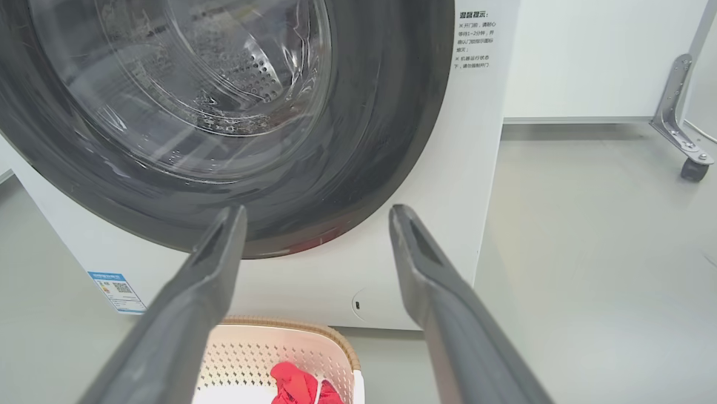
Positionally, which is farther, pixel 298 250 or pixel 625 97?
pixel 625 97

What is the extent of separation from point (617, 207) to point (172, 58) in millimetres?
878

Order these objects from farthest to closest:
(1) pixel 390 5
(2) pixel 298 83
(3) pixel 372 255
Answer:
1. (3) pixel 372 255
2. (2) pixel 298 83
3. (1) pixel 390 5

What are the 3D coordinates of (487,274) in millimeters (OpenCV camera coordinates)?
(233, 132, 682)

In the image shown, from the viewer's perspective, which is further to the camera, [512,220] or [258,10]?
[512,220]

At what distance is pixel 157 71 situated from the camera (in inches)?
15.20

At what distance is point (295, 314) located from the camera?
555mm

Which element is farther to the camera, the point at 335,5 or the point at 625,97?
the point at 625,97

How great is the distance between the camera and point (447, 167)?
39.5cm

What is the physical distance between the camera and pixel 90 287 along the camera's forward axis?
2.349ft

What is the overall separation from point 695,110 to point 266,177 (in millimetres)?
1326

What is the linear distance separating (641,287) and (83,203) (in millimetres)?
857

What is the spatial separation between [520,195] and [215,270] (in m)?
0.88

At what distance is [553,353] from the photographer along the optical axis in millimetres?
553

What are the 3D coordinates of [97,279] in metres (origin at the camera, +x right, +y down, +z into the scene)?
(-0.417, 0.124, 0.548)

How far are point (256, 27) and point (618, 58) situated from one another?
0.87 metres

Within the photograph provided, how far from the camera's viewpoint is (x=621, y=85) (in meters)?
0.90

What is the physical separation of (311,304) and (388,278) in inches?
5.03

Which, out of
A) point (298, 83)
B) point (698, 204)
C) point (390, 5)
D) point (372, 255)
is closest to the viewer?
point (390, 5)

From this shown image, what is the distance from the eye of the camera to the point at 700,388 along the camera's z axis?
49.8cm

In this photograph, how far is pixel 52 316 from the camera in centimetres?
66.3

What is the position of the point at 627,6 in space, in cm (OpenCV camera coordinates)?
(56.7, -41.4, 79.7)

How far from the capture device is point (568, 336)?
0.57 meters
